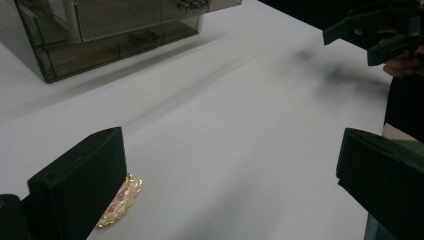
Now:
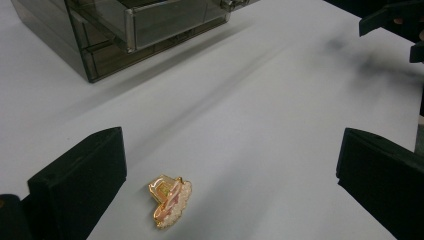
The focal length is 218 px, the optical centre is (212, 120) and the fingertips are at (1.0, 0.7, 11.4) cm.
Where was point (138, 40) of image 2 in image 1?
[84, 31]
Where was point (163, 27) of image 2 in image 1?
[113, 21]
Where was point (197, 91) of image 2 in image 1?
[161, 93]
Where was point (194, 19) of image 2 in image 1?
[149, 18]
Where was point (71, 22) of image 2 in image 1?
[20, 16]
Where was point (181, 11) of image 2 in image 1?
[134, 8]
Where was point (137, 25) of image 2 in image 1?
[81, 14]
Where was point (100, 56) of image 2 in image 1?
[57, 56]
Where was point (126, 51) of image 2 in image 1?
[71, 42]
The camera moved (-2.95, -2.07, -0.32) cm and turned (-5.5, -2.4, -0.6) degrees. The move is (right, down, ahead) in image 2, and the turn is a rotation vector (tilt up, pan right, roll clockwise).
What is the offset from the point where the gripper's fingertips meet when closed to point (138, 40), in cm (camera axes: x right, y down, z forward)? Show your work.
Same point in image 1: (84, 31)
Lens distortion: small
With the camera's turn undone = (84, 31) rotated by (5.5, 2.4, 0.6) degrees = (92, 7)
Shift in x = 92 − 138 = -46 px
Pixels from centre = 92 − 212 = -120 px
Depth = (focal length × move right − pixels from centre × move ahead) / shift = (218 × (-2.95) − (-120) × (-0.32)) / (-46) = (-643.1 − 38.4) / (-46) = -681.5 / (-46) = 14.8 cm
Right of the camera = (x − centre x) × depth / focal length = (138 − 212) × 14.8 / 218 = -5.0 cm
Down from the camera = (y − centre y) × depth / focal length = (40 − 120) × 14.8 / 218 = -5.4 cm
From the fingertips = (right, down, depth) − fingertips = (-5.0, -5.4, 14.8) − (1.0, 0.7, 11.4) = (-6.0, -6.1, 3.4) cm
If I closed now, would that point be between the fingertips? no
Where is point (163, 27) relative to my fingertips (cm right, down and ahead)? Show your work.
Same point in image 1: (113, 21)
Lens distortion: small
With the camera's turn undone = (113, 21) rotated by (5.5, 2.4, 0.6) degrees = (120, -4)
Shift in x = 120 − 163 = -43 px
Pixels from centre = 120 − 212 = -92 px
Depth = (focal length × move right − pixels from centre × move ahead) / shift = (218 × (-2.95) − (-92) × (-0.32)) / (-43) = (-643.1 − 29.44) / (-43) = -672.54 / (-43) = 15.6 cm
Right of the camera = (x − centre x) × depth / focal length = (163 − 212) × 15.6 / 218 = -3.5 cm
Down from the camera = (y − centre y) × depth / focal length = (27 − 120) × 15.6 / 218 = -6.7 cm
From the fingertips = (right, down, depth) − fingertips = (-3.5, -6.7, 15.6) − (1.0, 0.7, 11.4) = (-4.5, -7.4, 4.2) cm
If I closed now, would that point be between the fingertips? no
